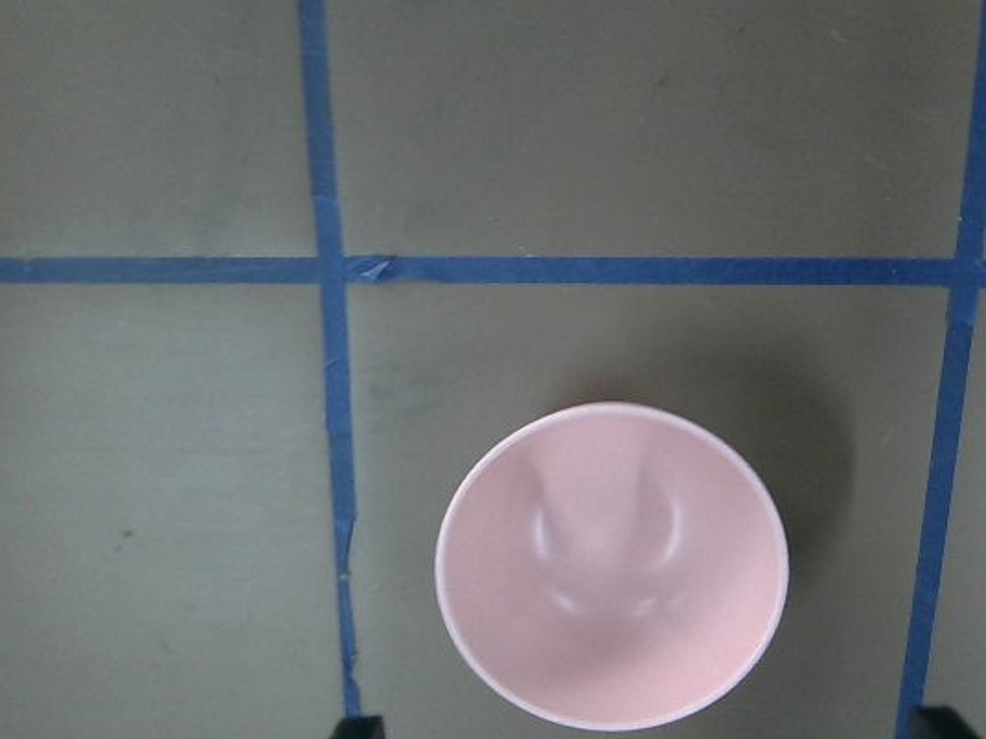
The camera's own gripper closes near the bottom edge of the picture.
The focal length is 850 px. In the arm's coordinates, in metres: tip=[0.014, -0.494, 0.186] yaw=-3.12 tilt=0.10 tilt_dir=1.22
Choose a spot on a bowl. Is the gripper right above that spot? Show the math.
Bowl: pixel (613, 548)
Where the gripper would land: (628, 483)
Gap right in the picture ≈ -0.007 m
Gap up in the picture ≈ -0.028 m
Picture right, in the arm's axes = (cos(yaw), sin(yaw)) = (cos(-3.12), sin(-3.12)) = (-1.000, -0.022)
Picture up, in the arm's axes = (-sin(yaw), cos(yaw)) = (0.022, -1.000)
Move = gap right × picture right + gap up × picture up = -0.007 × (-1.000, -0.022) + (-0.028) × (0.022, -1.000) = (0.006, 0.028) m
Target = tip + move = (0.014, -0.494) + (0.006, 0.028) = (0.020, -0.466) m
Distance to move = √(0.006² + 0.028²) = 0.029 m
Lined up (within 0.02 m)? 0.029 ≥ 0.02, so no
